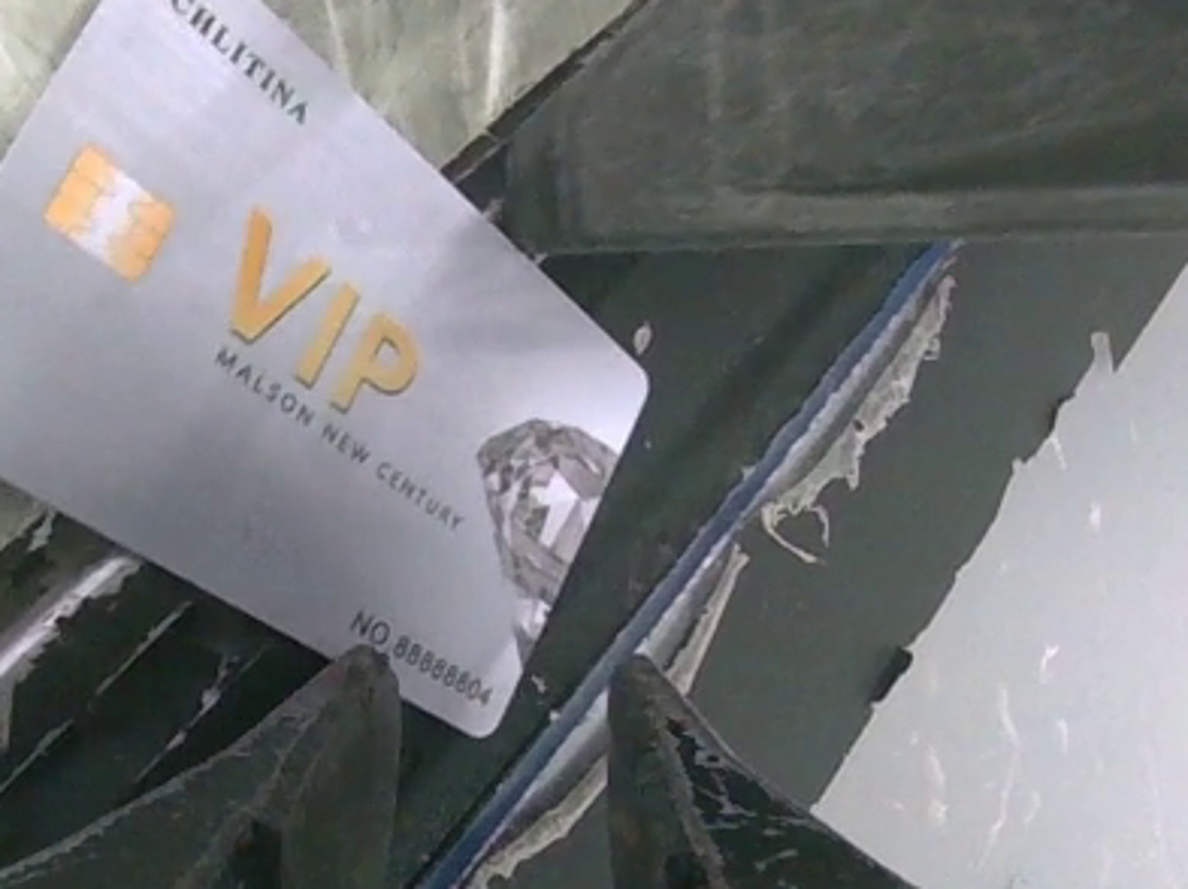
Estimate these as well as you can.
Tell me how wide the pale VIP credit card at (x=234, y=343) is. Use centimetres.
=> 5.4
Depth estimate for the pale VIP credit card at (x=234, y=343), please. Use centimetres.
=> 13.5
